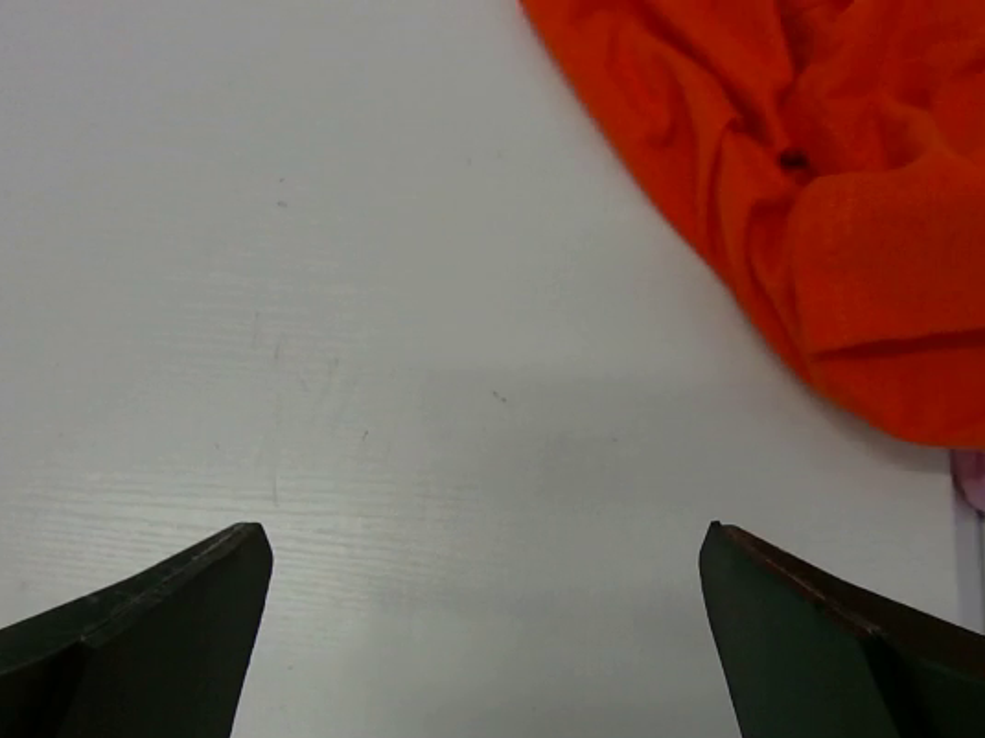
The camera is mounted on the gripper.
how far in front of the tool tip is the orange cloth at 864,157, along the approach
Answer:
0.167m or so.
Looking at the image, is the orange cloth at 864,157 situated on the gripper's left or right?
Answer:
Right, no doubt.
